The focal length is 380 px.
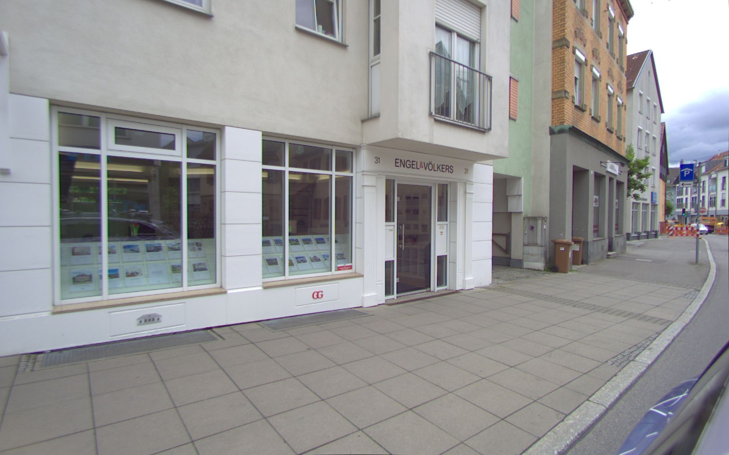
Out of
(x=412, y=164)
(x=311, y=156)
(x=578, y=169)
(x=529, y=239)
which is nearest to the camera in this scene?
(x=412, y=164)

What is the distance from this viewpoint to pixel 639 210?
30476 mm

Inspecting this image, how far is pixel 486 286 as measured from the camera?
26.8 ft

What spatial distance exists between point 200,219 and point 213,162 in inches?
29.1

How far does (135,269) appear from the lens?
4.69m

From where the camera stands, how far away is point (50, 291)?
12.5ft

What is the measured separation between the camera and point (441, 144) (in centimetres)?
632

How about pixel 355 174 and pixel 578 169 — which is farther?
pixel 578 169

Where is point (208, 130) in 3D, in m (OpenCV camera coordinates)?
(-1.98, -1.17, 4.93)

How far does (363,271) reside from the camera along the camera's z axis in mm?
6323

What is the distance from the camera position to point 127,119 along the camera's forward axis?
4.37 m

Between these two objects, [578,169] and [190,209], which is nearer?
[190,209]

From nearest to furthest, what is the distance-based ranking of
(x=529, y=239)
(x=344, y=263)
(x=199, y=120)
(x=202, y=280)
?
(x=199, y=120) < (x=202, y=280) < (x=344, y=263) < (x=529, y=239)

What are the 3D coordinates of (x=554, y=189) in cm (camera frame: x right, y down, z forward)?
(584, -98, 1129)

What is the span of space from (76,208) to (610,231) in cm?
1925

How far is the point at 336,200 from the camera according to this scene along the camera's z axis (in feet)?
20.0

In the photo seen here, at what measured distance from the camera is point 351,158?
640cm

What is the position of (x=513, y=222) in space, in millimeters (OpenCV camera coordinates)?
(4803, -32, 11758)

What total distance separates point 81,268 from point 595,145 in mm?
14885

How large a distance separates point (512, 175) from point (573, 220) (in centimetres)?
225

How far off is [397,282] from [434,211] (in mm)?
1828

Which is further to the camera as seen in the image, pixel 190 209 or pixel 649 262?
pixel 649 262

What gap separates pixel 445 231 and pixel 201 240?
4.77 m
